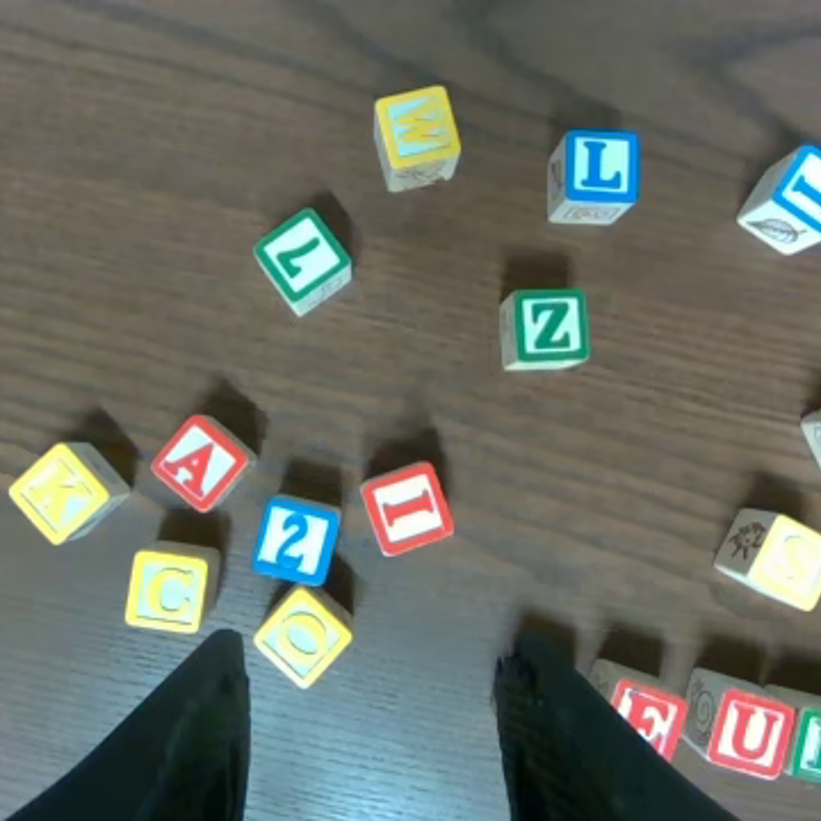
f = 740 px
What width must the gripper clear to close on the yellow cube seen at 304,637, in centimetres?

I'd put it at 3.1 cm.

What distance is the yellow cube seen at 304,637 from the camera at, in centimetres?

29.5 cm from the camera.

